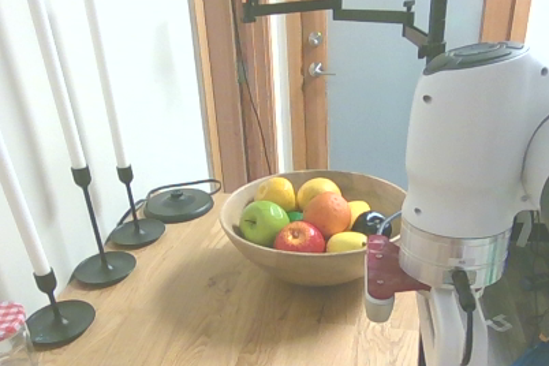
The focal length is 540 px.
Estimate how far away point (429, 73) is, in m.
0.388
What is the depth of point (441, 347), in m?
0.396
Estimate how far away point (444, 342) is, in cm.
39.4
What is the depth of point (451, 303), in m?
0.415
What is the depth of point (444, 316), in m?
0.402
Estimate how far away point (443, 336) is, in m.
0.395
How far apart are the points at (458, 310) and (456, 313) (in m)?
0.002
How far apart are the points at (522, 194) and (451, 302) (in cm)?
9.9
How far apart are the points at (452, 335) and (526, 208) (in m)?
0.117
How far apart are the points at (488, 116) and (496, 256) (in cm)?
11.3
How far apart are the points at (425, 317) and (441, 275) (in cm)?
6.9
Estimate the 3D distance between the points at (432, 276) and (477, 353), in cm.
7.0
